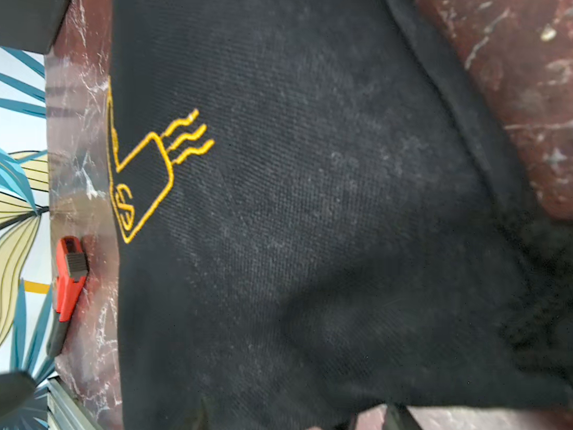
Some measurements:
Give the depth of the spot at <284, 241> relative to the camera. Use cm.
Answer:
10.5
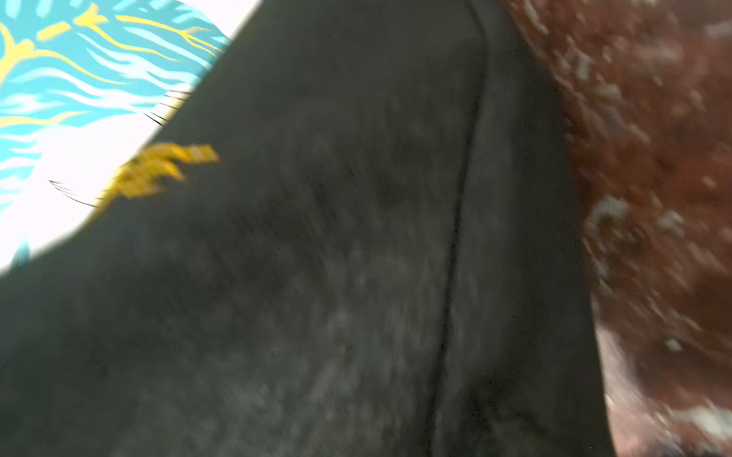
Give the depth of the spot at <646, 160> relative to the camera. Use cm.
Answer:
10.7
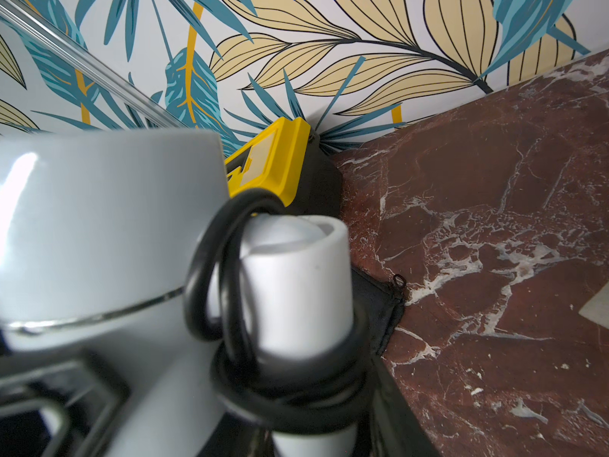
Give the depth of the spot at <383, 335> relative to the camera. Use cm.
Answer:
33.6
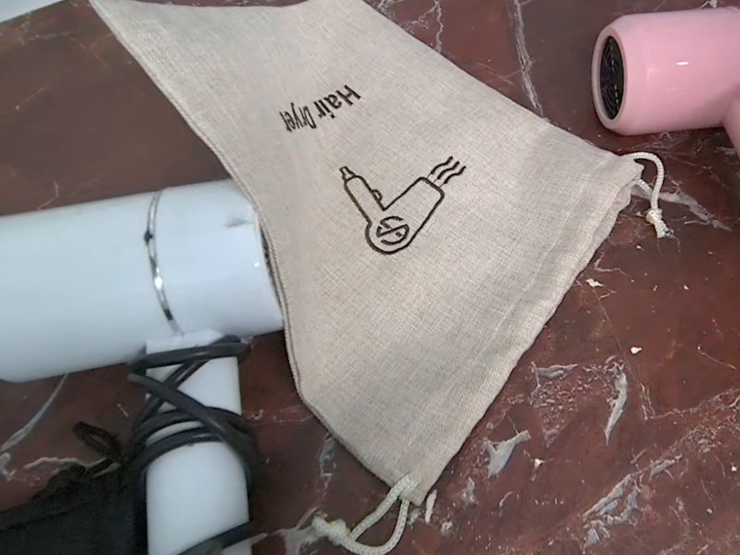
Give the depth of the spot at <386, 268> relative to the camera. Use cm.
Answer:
29.7
